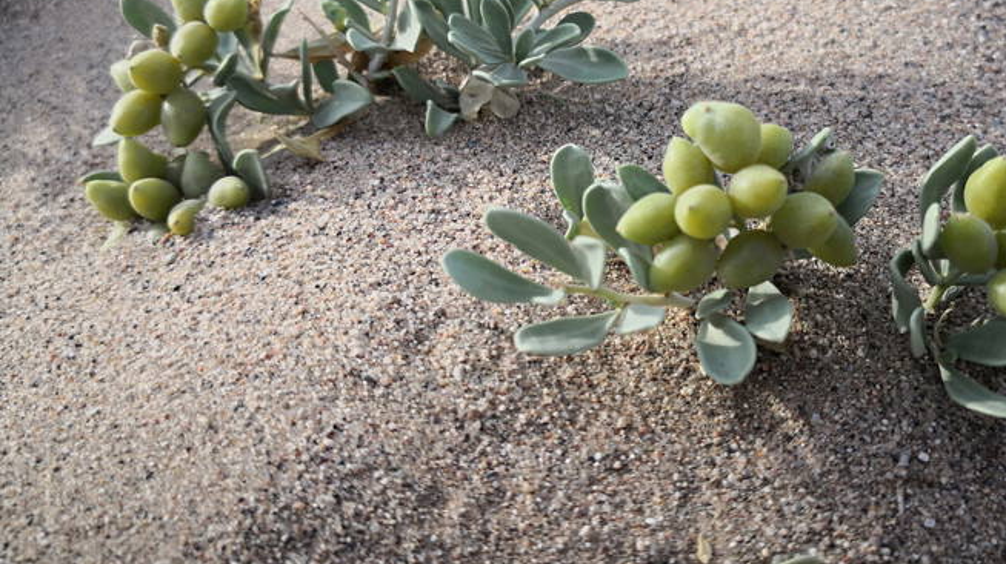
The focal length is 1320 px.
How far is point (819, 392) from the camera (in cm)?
25.7
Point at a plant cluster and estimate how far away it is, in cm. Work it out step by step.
Pixel: (680, 237)
Edges: (468, 292), (883, 179)
Span in the image = √((883 − 468)² + (292 − 179)²) = 430 px
Real span ≈ 8.0 cm
Depth = focal length × real span / span in the image = 1320 × 8.0 / 430 = 24.6 cm
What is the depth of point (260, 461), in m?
0.25
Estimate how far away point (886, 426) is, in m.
0.25
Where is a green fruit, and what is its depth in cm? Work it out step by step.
Pixel: (723, 132)
Edges: (689, 108), (757, 155)
Span in the image = √((757 − 689)² + (155 − 108)²) = 83 px
Real span ≈ 1.5 cm
Depth = focal length × real span / span in the image = 1320 × 1.5 / 83 = 23.9 cm
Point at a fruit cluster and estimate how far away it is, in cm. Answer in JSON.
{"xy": [176, 119], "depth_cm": 30.3}
